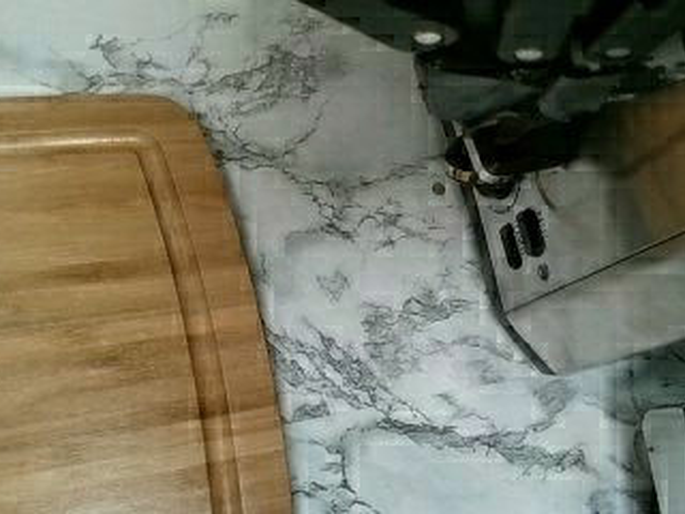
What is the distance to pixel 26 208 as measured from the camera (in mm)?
234

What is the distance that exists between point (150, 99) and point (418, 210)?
116 millimetres

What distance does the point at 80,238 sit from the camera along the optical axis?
9.24 inches

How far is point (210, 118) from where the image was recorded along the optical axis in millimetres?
276

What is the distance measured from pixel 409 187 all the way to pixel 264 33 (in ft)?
0.306

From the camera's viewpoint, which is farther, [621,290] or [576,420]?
[576,420]

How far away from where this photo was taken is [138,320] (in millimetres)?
231

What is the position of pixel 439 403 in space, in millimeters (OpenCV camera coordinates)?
(39, 58, 261)

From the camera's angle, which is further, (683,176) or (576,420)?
(576,420)

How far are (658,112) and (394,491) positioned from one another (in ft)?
0.538

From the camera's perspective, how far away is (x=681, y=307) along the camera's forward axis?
170 millimetres

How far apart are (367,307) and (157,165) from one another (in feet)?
0.318

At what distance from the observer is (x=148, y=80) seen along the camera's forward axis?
27.6 centimetres

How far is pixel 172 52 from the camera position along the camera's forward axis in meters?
0.281

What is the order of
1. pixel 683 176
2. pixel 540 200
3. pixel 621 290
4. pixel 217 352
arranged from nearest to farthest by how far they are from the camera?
1. pixel 683 176
2. pixel 621 290
3. pixel 540 200
4. pixel 217 352

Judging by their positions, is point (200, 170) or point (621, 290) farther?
point (200, 170)

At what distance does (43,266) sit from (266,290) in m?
0.078

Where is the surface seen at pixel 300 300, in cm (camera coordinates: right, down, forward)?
(-1.6, 1.7, 26.3)

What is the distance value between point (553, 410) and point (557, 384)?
11 millimetres

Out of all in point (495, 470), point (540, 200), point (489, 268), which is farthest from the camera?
point (489, 268)

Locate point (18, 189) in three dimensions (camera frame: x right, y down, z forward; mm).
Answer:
(-112, -23, 236)

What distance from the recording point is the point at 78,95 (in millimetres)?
252

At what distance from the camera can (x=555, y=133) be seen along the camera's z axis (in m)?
0.189
